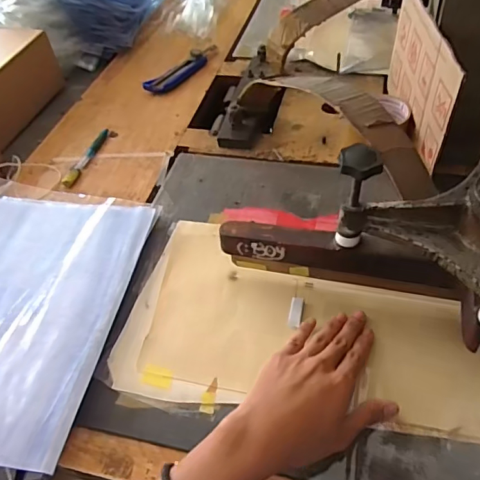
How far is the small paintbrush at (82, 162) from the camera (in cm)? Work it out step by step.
Edges: (107, 128), (64, 186)
Real size parallel to the image plane: about 10.6 cm
Size in pixels = sqrt((107 - 64)^2 + (186 - 128)^2) = 72 px
Focal length: about 470 px
Depth = focal length * real size / size in pixels = 470 * 10.6 / 72 = 69.2 cm
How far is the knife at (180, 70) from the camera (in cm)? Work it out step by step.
Edges: (148, 92), (217, 46)
Real size parallel to the image plane: about 14.7 cm
Size in pixels = sqrt((217 - 148)^2 + (92 - 46)^2) = 83 px
Depth = focal length * real size / size in pixels = 470 * 14.7 / 83 = 83.2 cm
